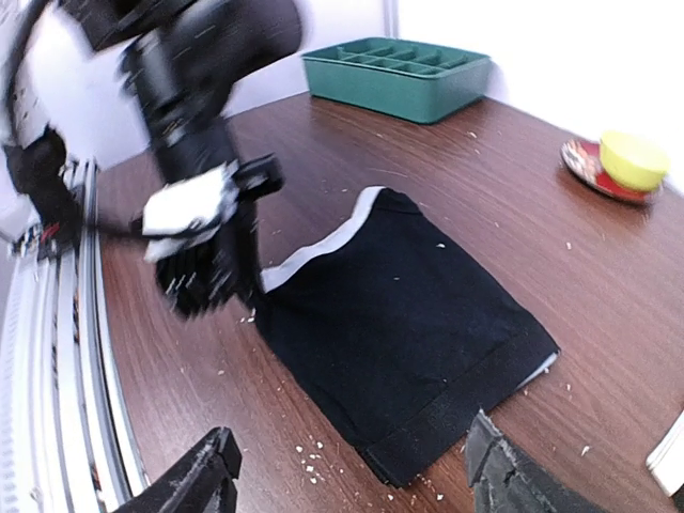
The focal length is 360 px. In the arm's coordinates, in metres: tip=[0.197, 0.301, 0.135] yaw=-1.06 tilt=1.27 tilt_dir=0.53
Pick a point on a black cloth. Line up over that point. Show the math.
Black cloth: pixel (400, 336)
Spot straight below the gripper: (368, 510)
Offset right in the image: about 0.027 m
Offset up in the image: about 0.122 m
Image right, in the arm's axes = (cos(yaw), sin(yaw)) = (cos(-1.06), sin(-1.06)) = (0.489, -0.872)
Image up, in the arm's axes = (-sin(yaw), cos(yaw)) = (0.872, 0.489)
Move = offset right * image right + offset up * image up = 0.027 * (0.489, -0.872) + 0.122 * (0.872, 0.489) = (0.120, 0.036) m
Target = tip + move = (0.197, 0.301) + (0.120, 0.036) = (0.317, 0.337) m
Length of the move = sqrt(0.120^2 + 0.036^2) = 0.125 m
Lined up to begin with (within 0.02 m)? 0.125 >= 0.02, so no
